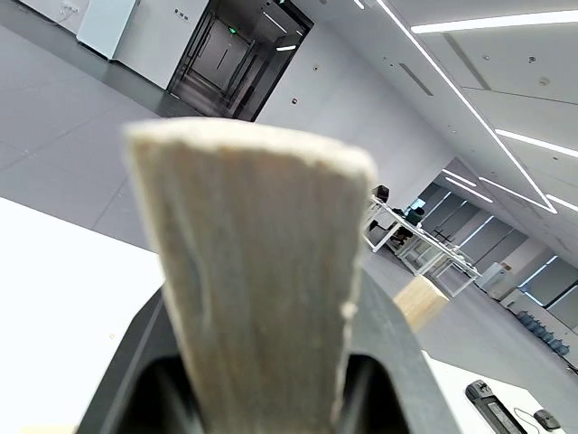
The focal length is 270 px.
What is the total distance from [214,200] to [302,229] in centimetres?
1.7

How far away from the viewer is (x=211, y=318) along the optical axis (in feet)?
0.182

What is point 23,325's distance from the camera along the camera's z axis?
0.245 metres

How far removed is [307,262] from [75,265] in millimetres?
371

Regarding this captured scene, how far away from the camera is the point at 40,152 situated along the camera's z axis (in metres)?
1.575

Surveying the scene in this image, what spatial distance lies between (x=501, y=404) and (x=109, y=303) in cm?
86.0

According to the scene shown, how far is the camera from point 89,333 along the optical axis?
0.901ft

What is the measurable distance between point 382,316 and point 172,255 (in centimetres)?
5.2

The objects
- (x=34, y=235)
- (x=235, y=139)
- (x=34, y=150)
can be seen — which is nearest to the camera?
(x=235, y=139)

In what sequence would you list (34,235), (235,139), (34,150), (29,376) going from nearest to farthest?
(235,139) < (29,376) < (34,235) < (34,150)

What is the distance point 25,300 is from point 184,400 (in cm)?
30.5

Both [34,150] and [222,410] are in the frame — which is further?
[34,150]

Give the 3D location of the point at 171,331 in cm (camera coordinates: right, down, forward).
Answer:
(-2.6, 2.5, 6.3)

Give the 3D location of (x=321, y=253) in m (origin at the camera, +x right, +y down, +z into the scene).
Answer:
(0.008, 0.006, 0.053)

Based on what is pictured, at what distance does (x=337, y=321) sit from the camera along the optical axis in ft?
0.184

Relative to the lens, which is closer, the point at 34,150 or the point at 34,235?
the point at 34,235

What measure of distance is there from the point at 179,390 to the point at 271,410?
21 millimetres

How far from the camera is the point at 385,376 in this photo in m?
0.059

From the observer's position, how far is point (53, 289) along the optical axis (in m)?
0.287

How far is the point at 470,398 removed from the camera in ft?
2.132

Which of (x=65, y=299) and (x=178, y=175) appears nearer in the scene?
(x=178, y=175)

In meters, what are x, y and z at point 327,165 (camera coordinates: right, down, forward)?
(0.008, -0.010, 0.048)

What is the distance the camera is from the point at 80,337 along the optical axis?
0.875 ft
